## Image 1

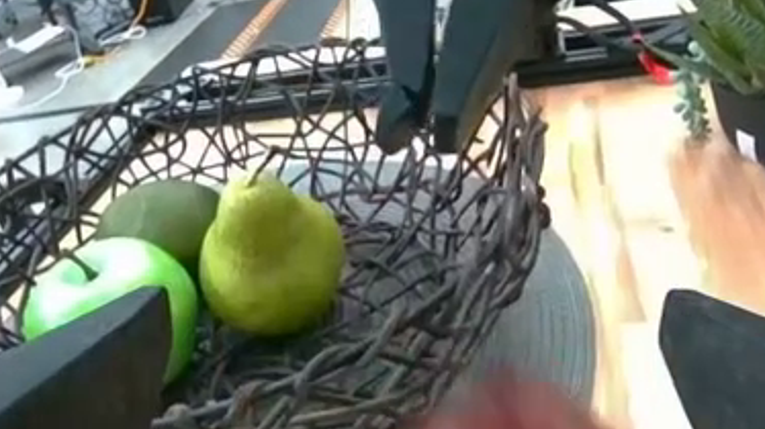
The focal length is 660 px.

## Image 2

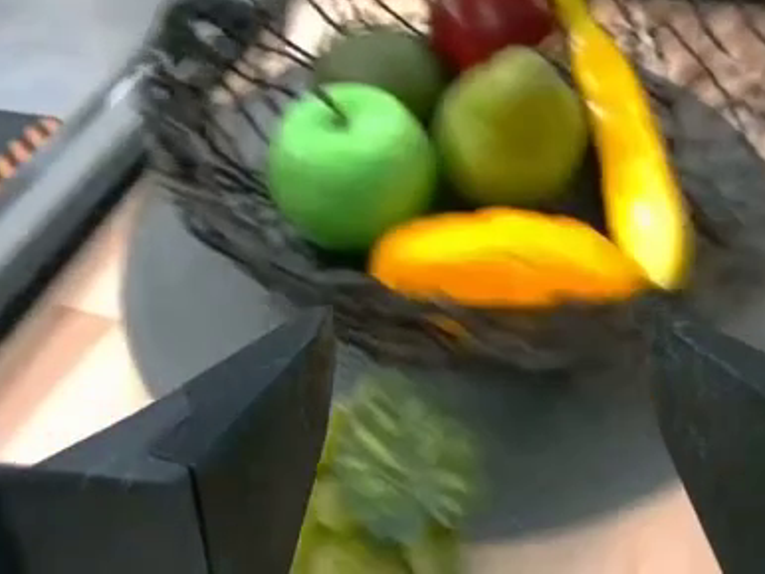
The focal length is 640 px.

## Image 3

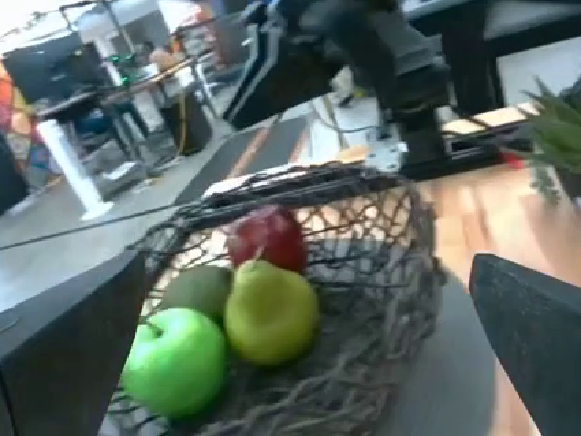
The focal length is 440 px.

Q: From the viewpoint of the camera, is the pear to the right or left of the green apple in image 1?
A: Right.
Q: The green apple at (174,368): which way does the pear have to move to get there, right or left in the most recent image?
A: Left.
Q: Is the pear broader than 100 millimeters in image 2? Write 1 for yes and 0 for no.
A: 0
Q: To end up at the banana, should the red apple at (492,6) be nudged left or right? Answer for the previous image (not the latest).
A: Right.
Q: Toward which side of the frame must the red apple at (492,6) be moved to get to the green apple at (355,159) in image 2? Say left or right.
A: Left.
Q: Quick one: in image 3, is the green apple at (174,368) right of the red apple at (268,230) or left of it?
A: Left.
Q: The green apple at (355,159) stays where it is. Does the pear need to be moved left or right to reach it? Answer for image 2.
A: Left.
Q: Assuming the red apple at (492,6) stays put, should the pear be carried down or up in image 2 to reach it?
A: Up.
